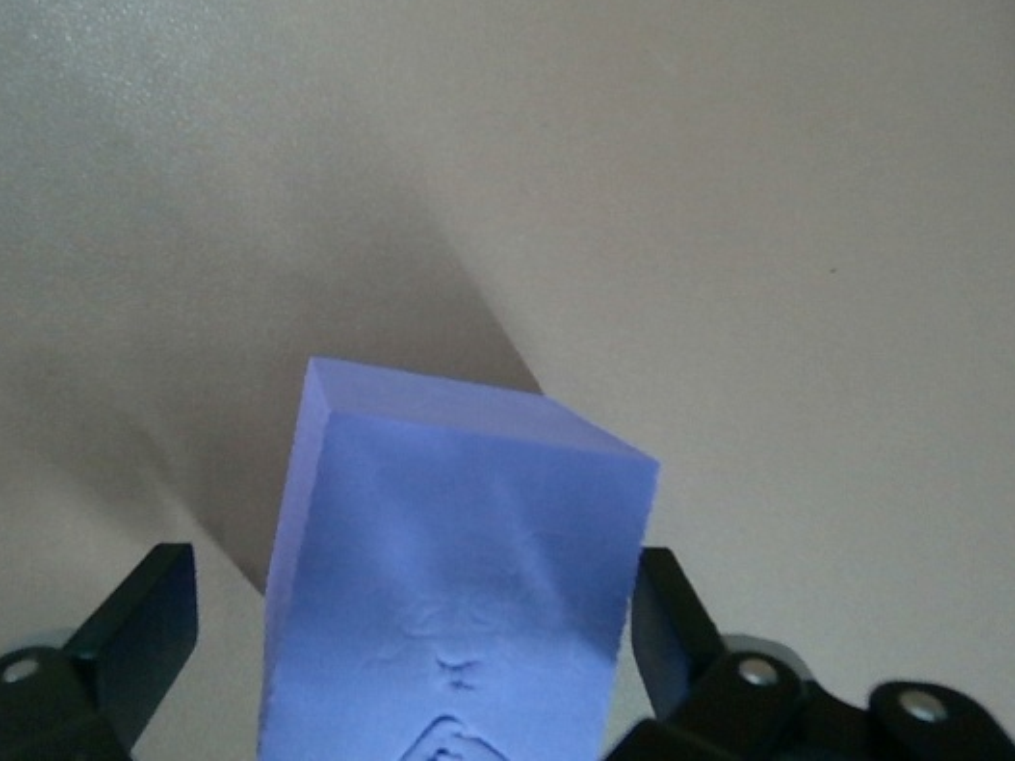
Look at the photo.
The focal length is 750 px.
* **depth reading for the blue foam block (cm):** 12.4
